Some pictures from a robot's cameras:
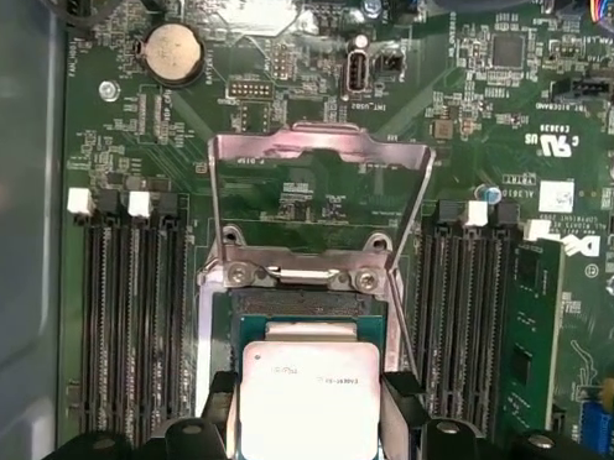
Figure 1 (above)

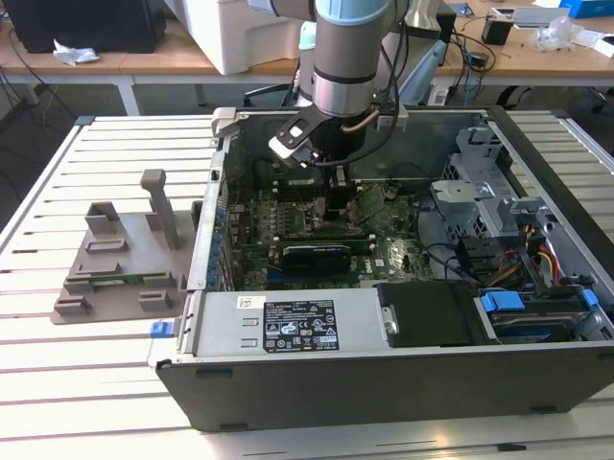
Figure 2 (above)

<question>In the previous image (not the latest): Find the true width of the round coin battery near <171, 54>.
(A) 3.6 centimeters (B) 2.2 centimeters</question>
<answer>(B)</answer>
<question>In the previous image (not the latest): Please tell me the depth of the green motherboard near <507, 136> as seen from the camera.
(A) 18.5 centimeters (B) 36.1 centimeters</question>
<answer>(A)</answer>
